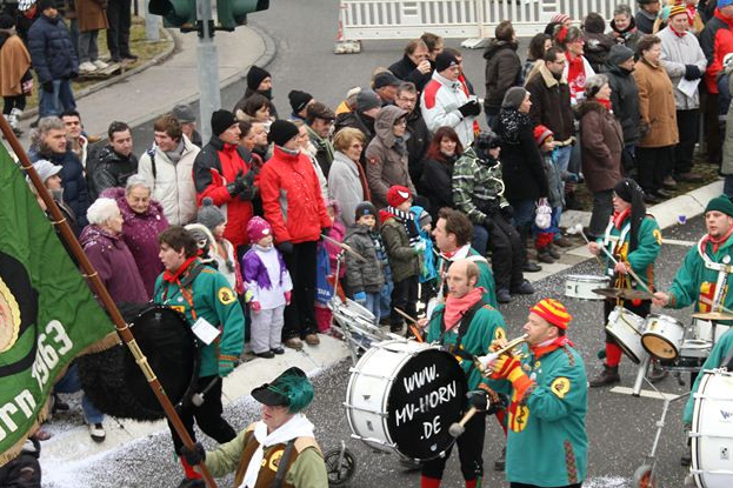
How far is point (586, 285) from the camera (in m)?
11.930
